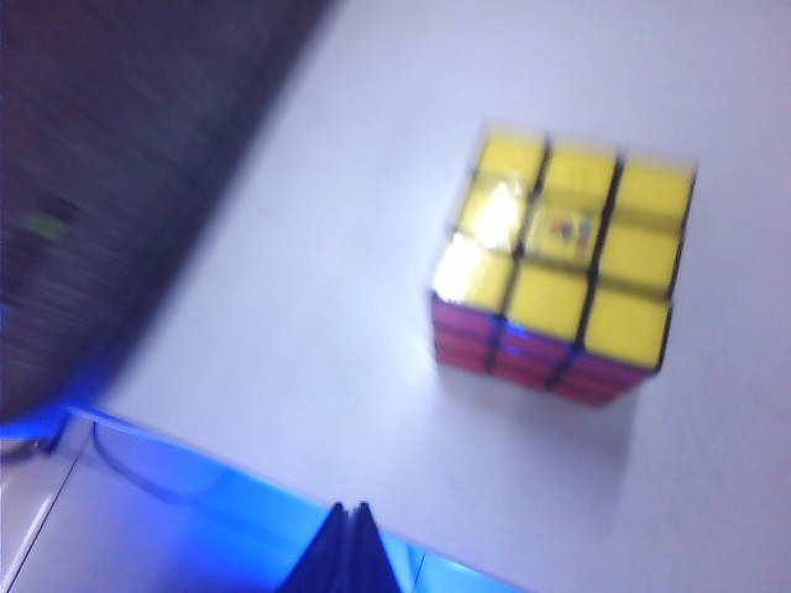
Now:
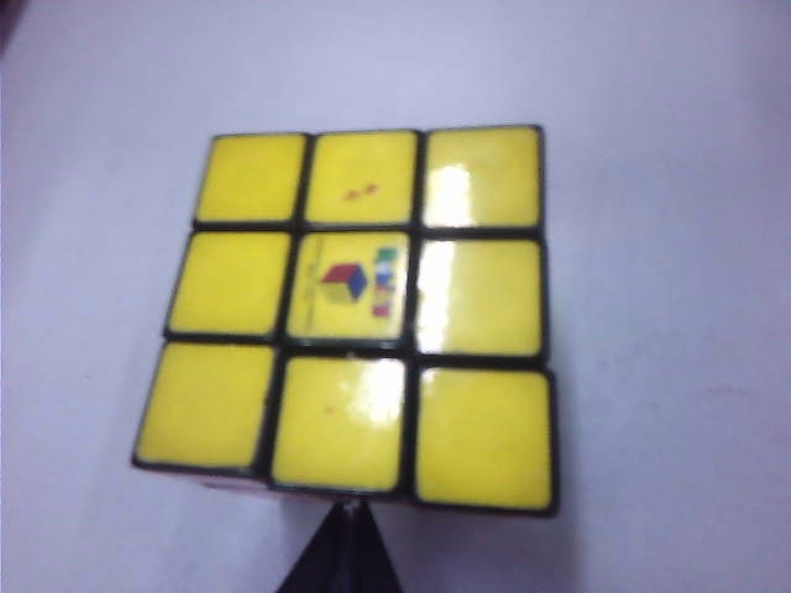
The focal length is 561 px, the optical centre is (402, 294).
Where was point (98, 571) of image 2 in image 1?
hidden
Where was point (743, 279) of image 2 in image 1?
out of view
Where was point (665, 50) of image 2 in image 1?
out of view
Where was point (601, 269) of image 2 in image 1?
out of view
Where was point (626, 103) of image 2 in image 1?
out of view
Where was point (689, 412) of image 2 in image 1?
out of view
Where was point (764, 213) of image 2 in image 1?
out of view
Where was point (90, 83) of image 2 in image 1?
out of view
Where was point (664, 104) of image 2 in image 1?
out of view
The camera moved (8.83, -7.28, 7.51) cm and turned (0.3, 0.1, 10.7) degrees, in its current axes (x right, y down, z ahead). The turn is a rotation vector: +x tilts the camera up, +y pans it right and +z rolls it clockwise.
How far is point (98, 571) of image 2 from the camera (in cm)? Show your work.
In image 1: hidden, so can't triangulate
Estimated depth: about 13.2 cm
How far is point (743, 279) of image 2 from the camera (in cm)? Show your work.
In image 1: out of view, so can't triangulate
Estimated depth: about 13.1 cm
